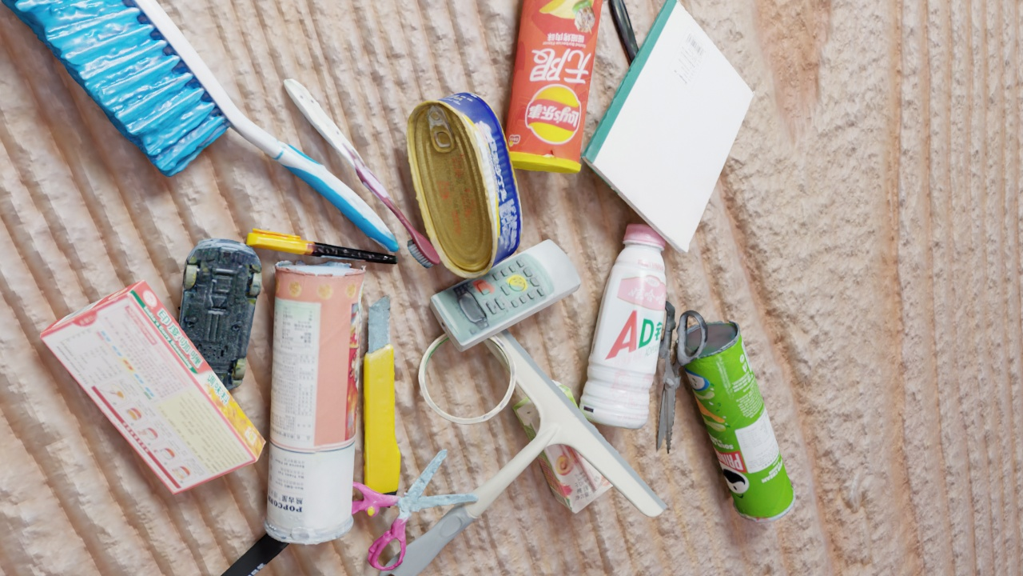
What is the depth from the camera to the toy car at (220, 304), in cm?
55.7
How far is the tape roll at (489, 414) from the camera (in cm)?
65.2
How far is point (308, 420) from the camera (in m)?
0.55
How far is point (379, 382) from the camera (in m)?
0.63
